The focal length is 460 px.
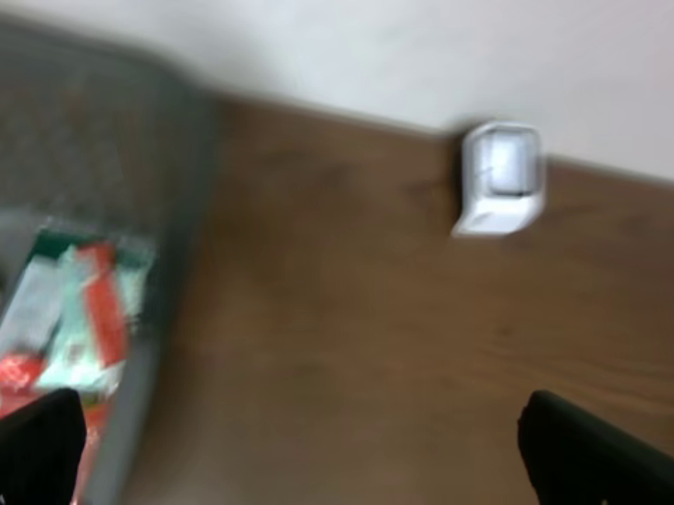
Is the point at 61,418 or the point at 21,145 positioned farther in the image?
the point at 21,145

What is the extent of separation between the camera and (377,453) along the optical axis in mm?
493

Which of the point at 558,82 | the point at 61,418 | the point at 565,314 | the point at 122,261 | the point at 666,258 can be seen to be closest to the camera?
the point at 61,418

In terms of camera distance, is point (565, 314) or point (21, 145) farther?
point (565, 314)

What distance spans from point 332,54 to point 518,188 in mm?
281

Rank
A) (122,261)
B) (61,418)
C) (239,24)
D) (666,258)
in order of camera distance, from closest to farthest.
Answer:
(61,418)
(122,261)
(239,24)
(666,258)

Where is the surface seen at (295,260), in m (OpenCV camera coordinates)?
(-0.051, 0.009, 0.550)

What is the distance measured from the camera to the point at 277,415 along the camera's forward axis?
1.582ft

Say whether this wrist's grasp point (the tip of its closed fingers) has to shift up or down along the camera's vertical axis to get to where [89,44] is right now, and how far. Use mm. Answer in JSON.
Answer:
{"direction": "up", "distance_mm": 162}

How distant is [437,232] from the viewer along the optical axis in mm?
609

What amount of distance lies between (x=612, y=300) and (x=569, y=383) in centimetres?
13.9

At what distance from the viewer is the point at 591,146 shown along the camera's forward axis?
668 mm

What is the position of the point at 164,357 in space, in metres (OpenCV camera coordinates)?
(-0.185, 0.113, 0.476)

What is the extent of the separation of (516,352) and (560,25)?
1.207ft

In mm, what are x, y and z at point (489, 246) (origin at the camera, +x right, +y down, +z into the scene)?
(199, -8, 620)

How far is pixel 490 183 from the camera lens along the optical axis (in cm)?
57.1

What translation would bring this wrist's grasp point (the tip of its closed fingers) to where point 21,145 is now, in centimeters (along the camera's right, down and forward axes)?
(-24.7, -12.1, 25.3)

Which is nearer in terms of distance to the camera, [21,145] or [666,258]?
[21,145]

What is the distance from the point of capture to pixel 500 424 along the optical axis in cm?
53.7

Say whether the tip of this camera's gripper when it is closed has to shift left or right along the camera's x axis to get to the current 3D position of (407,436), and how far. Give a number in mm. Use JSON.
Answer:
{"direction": "right", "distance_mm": 86}

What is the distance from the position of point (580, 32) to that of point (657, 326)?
0.393 meters

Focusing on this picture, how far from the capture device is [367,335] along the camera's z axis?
53.8cm

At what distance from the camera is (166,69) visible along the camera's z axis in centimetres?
26.9

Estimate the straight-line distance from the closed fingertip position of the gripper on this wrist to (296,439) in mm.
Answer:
419

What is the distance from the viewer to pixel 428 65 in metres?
0.551

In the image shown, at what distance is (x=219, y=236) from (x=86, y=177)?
181 millimetres

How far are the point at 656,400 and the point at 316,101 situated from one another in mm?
575
